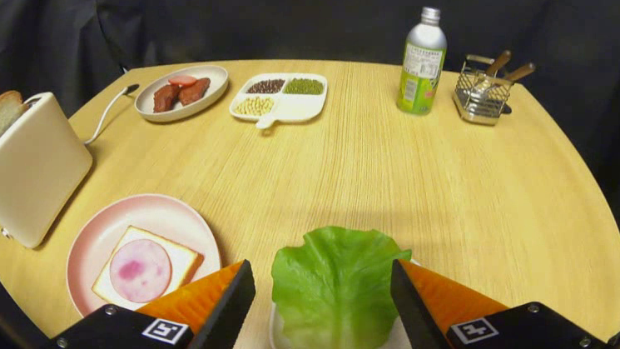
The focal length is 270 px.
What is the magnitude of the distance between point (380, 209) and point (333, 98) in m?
0.257

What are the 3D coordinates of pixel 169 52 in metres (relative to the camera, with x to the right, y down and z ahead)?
(-0.533, -0.502, 0.823)

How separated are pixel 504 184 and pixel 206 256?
364 millimetres

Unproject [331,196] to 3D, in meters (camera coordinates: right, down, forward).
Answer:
(0.024, 0.029, 0.307)

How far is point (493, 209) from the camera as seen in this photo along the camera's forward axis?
269 millimetres

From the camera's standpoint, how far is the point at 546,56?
1.484ft

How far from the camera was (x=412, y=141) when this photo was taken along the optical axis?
361 mm

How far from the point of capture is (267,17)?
24.03 inches

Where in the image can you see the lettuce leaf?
[335,296]

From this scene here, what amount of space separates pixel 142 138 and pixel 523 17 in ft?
2.953

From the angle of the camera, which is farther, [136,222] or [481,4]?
[481,4]

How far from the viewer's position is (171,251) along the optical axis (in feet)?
0.777

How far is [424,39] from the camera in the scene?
0.937ft

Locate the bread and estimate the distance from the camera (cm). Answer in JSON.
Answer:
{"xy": [186, 258], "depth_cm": 23.3}

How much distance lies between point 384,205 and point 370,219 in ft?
0.085

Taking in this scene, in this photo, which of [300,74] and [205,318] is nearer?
[205,318]

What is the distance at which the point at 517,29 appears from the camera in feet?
1.428

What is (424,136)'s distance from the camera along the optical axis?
1.203 feet
